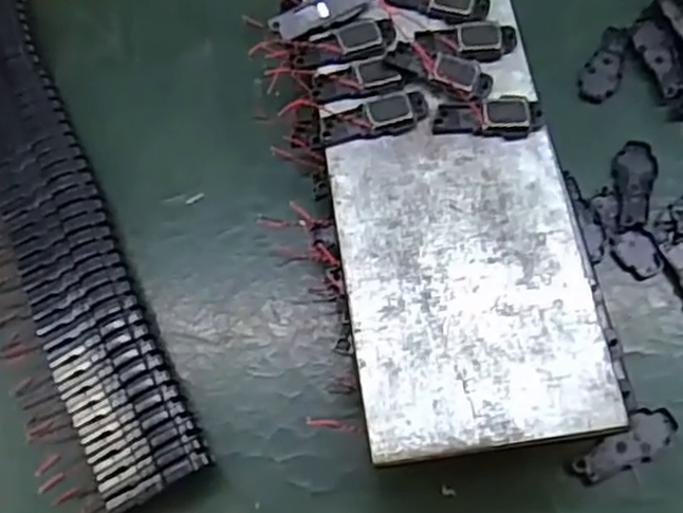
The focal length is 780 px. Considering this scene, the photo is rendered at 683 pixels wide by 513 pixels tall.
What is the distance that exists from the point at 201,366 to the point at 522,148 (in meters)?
0.141

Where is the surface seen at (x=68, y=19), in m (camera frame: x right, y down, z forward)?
(-0.124, -0.108, 0.357)

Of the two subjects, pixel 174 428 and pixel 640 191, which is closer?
pixel 174 428

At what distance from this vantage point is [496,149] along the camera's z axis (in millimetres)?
278

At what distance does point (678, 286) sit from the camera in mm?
293

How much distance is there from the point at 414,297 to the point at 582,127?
0.122 m

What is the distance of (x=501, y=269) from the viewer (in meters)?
0.259

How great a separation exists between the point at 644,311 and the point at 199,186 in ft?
0.597

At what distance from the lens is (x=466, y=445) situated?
235 mm

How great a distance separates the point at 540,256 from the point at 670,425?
0.078 meters

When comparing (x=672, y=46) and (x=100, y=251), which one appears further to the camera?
(x=672, y=46)

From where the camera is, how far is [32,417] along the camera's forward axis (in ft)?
0.920

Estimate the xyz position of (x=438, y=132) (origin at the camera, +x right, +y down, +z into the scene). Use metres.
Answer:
(0.035, -0.045, 0.281)

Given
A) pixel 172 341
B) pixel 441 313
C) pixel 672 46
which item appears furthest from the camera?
pixel 672 46

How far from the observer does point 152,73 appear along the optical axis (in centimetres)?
34.5

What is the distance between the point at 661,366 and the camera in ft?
0.926

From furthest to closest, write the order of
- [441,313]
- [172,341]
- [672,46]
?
[672,46]
[172,341]
[441,313]

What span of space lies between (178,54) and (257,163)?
67mm

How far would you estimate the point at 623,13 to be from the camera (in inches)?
13.62

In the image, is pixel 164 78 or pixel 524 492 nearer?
pixel 524 492

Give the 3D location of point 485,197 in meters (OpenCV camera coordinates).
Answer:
(0.050, -0.021, 0.270)

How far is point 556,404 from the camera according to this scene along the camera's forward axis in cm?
23.9

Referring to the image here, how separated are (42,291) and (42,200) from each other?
3.8 centimetres
